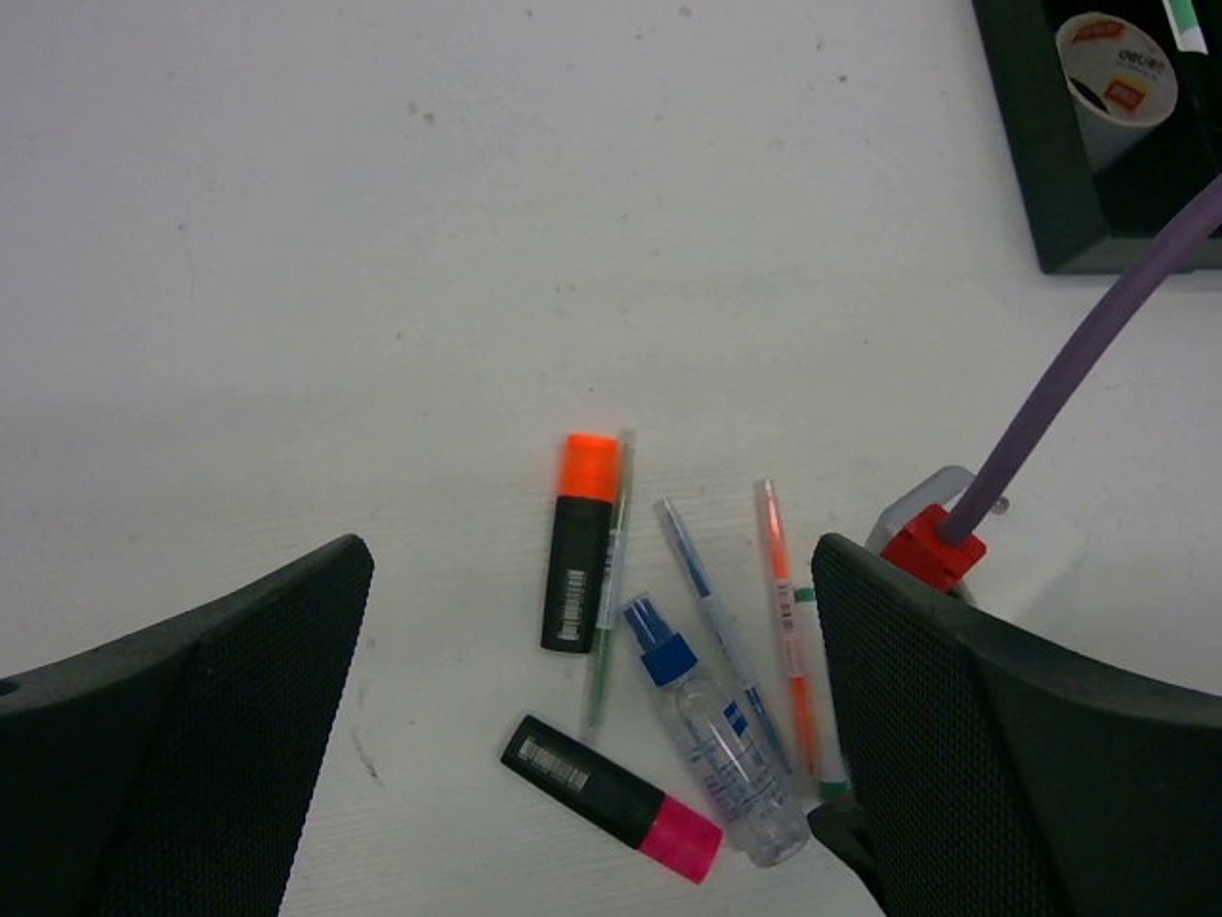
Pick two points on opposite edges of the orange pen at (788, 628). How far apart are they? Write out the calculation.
Physical size: about 14.5 cm
Opposite edges: (763, 480), (814, 773)
Size in pixels = sqrt((814 - 763)^2 + (773 - 480)^2) = 297 px
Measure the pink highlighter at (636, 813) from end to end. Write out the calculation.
Physical size: about 10.3 cm
Opposite edges: (511, 738), (713, 859)
Size in pixels = sqrt((713 - 511)^2 + (859 - 738)^2) = 235 px
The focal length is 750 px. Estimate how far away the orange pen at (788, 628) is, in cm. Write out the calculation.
Depth = focal length * physical size / size in pixels = 750 * 14.5 / 297 = 36.6 cm
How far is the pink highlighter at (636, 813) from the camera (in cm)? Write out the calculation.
Depth = focal length * physical size / size in pixels = 750 * 10.3 / 235 = 32.9 cm
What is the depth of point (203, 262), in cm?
37.0
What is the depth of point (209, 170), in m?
0.383
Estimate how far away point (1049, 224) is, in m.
0.445
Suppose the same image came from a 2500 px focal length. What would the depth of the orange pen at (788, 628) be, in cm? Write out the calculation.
Depth = focal length * physical size / size in pixels = 2500 * 14.5 / 297 = 122.1 cm
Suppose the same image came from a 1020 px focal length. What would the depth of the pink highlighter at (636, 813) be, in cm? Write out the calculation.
Depth = focal length * physical size / size in pixels = 1020 * 10.3 / 235 = 44.7 cm
